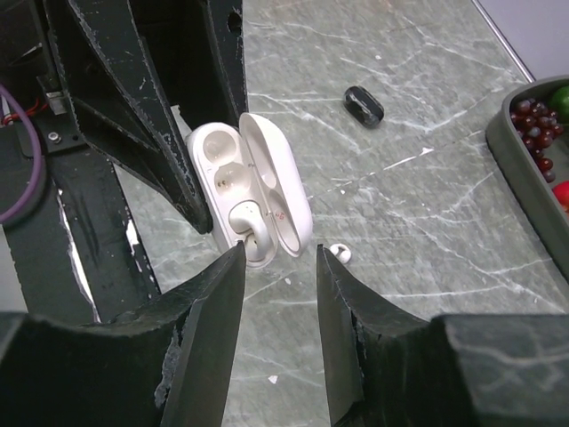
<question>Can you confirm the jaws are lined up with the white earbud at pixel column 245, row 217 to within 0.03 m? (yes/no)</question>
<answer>Yes</answer>
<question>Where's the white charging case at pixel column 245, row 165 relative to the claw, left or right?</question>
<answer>Measured against the claw, the white charging case at pixel column 245, row 165 lies left.</answer>
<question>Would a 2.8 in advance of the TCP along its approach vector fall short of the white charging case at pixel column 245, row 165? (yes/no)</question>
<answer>No</answer>
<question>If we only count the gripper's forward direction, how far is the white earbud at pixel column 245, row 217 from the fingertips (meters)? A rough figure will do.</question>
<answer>Along the gripper's pointing direction, the white earbud at pixel column 245, row 217 lies ahead of the fingertips by 0.01 m.</answer>
